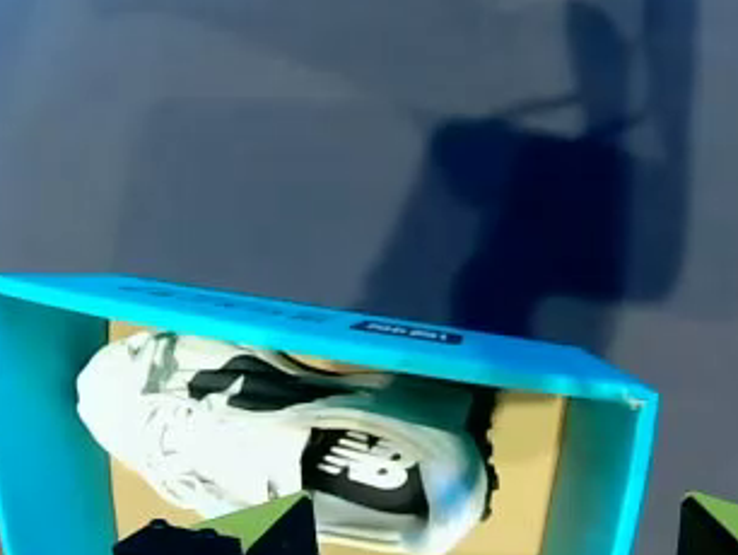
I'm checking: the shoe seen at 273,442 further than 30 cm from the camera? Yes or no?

no

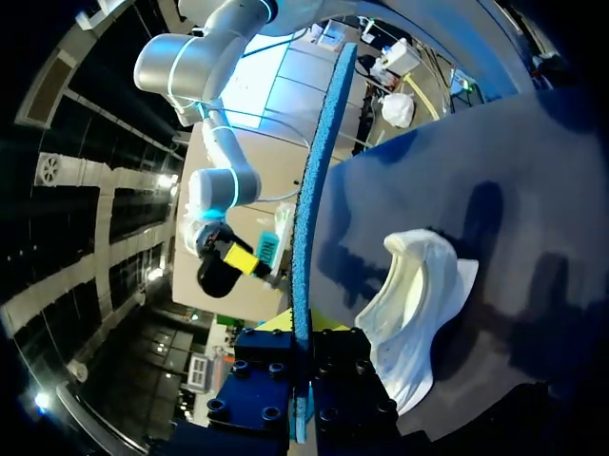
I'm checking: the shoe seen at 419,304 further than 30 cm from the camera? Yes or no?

no

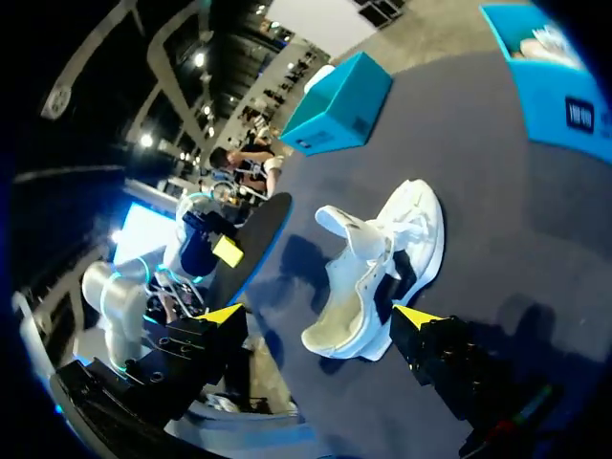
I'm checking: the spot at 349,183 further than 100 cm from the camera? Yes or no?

no

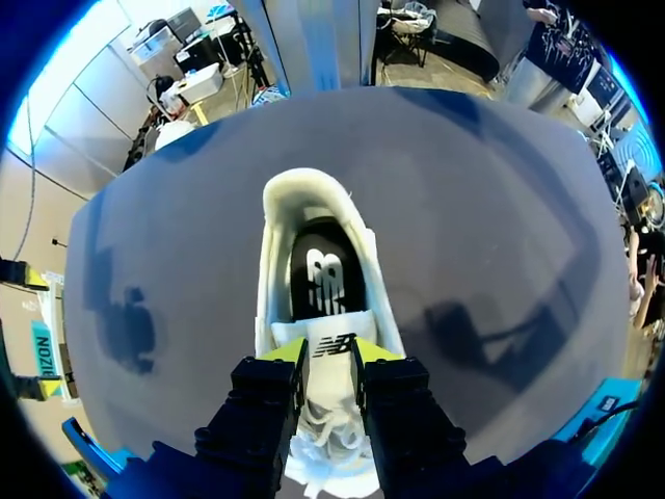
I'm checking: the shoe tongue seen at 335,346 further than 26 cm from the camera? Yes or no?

no

